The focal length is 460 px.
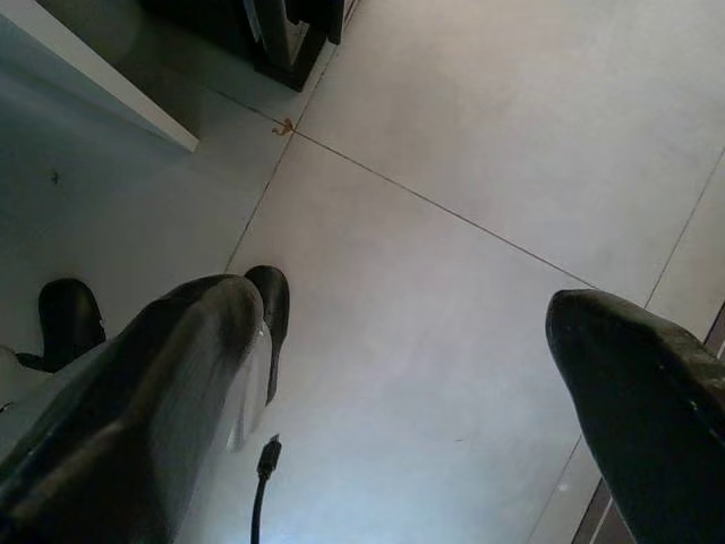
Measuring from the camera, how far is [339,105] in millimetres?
643

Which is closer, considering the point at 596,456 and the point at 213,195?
the point at 596,456

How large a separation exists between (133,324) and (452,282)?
0.622 m

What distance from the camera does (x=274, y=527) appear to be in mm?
683

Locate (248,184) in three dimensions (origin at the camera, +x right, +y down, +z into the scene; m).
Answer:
(-0.163, -0.118, 0.656)

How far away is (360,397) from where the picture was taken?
2.210 ft

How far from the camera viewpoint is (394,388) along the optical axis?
0.678 metres

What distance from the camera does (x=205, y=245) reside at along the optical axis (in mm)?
666

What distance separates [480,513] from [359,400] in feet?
0.890

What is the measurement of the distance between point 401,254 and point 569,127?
1.004 ft

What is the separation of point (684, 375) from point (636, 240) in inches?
28.80

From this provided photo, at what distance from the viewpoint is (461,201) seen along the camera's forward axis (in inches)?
26.05

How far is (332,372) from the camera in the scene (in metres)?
0.666

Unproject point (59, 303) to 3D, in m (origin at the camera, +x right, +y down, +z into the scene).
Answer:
(-0.414, 0.050, 0.625)

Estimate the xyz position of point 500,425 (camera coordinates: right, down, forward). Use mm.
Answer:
(210, 243, 700)

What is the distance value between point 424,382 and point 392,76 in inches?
17.46

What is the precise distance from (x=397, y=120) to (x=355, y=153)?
0.247 feet

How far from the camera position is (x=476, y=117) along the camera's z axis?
653mm

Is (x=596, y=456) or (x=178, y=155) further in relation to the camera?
(x=178, y=155)

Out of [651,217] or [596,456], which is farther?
[651,217]

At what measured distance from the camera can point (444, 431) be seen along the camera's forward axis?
27.24 inches
